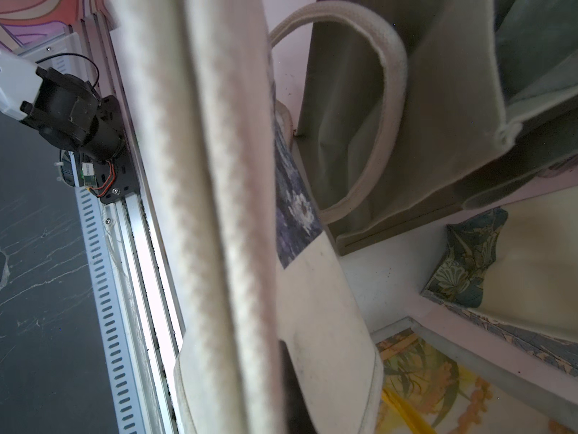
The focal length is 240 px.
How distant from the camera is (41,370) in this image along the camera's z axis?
36.1cm

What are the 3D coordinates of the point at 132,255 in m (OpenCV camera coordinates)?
(-0.267, 0.062, 0.394)

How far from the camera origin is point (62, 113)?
314mm

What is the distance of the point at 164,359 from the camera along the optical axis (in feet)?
1.190

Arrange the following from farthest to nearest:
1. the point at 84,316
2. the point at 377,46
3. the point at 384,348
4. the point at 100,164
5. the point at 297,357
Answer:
1. the point at 100,164
2. the point at 84,316
3. the point at 384,348
4. the point at 377,46
5. the point at 297,357

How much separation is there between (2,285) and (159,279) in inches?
11.53

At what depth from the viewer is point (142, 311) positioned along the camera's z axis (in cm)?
37.4

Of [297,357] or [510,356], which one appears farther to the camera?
[510,356]

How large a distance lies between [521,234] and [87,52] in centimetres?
77.4

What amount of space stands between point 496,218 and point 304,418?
0.341 metres

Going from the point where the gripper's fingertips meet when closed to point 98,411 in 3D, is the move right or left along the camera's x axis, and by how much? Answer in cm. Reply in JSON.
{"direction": "left", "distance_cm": 28.4}

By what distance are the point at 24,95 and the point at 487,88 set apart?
1.499ft

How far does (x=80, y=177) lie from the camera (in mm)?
419

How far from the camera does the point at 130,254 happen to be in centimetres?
39.5

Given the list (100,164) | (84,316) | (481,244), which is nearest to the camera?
(481,244)

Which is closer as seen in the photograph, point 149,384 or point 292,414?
point 292,414

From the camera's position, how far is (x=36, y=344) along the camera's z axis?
0.370 meters

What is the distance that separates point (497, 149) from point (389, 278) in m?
0.291

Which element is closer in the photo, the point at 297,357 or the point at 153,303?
the point at 297,357

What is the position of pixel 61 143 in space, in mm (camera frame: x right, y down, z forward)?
(-346, -104, 342)

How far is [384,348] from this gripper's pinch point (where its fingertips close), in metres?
0.310

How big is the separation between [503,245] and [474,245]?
41 mm

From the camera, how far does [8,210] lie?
418 mm

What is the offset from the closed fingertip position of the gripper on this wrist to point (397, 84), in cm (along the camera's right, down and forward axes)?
(7.3, -12.7, 6.1)

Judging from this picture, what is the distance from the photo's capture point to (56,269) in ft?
1.292

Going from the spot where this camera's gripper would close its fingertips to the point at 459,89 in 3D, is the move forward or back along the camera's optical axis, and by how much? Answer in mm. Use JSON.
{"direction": "forward", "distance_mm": 30}

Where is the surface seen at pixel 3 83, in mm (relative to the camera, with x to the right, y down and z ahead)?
(-339, -148, 260)
